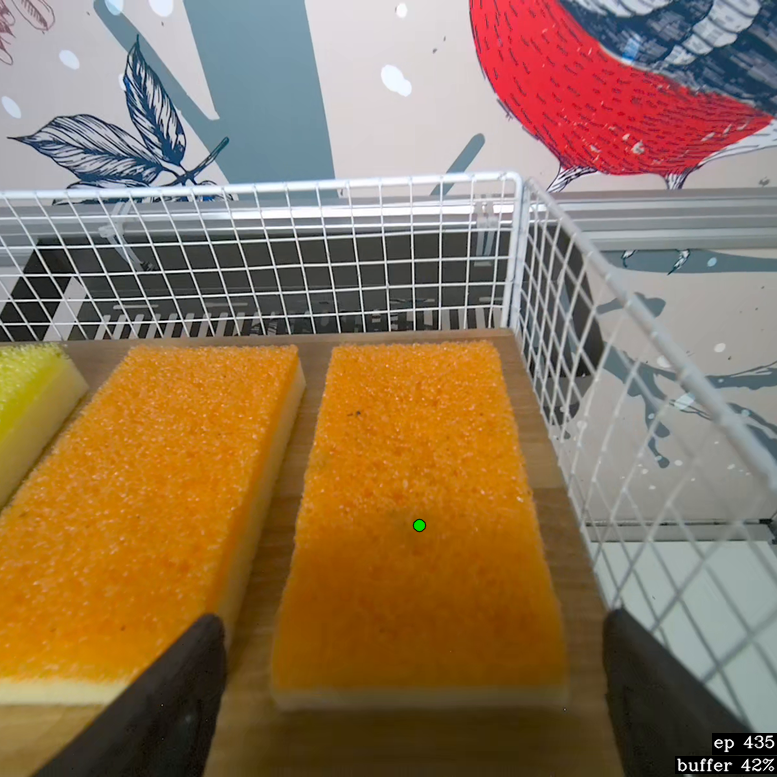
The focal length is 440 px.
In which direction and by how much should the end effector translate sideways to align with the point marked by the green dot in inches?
Right by 0.1 inches
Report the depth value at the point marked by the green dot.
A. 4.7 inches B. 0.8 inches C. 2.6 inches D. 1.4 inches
A. 4.7 inches
